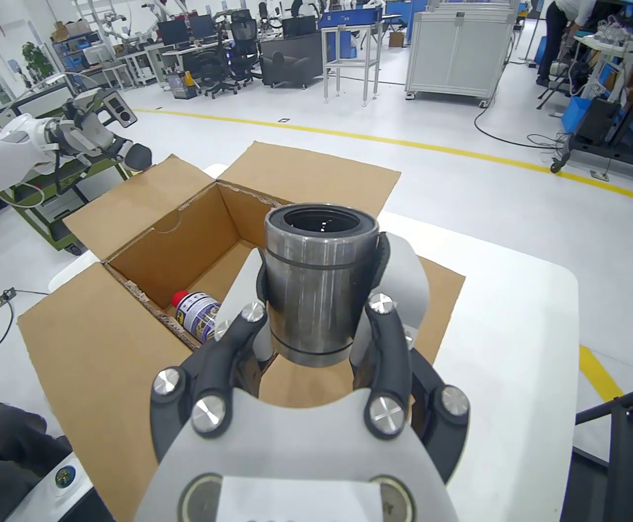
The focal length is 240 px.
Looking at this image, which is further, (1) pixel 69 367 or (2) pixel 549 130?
(2) pixel 549 130

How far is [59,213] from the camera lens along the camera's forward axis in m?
1.455

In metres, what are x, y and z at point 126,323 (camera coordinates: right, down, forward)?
(-0.210, 0.078, 0.256)

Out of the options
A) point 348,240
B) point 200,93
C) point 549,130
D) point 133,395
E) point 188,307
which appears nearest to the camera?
point 348,240

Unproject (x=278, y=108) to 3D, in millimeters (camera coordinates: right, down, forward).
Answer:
(-503, -2091, 3309)

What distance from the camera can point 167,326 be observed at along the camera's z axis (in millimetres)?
258

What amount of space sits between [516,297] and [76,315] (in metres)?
0.650

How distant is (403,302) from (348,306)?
2.4 centimetres

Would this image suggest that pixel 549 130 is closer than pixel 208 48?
Yes

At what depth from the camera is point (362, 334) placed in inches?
3.45

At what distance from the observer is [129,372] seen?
8.55 inches

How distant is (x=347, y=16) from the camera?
2.585 m

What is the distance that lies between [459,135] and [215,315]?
2.757m

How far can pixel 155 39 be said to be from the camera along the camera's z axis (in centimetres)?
413.4

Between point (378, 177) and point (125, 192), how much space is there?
1.412 ft

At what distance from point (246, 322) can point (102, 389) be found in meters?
0.236

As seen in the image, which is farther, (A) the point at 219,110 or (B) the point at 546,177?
(A) the point at 219,110

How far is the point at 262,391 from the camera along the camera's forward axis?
0.204m

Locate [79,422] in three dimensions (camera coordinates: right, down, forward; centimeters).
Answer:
(-20.6, 14.9, 18.6)

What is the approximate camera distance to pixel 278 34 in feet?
12.662

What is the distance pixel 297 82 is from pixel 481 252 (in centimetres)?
459.4

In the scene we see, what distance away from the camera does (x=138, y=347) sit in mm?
235

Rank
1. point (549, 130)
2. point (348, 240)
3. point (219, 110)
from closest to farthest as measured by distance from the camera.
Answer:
point (348, 240)
point (549, 130)
point (219, 110)
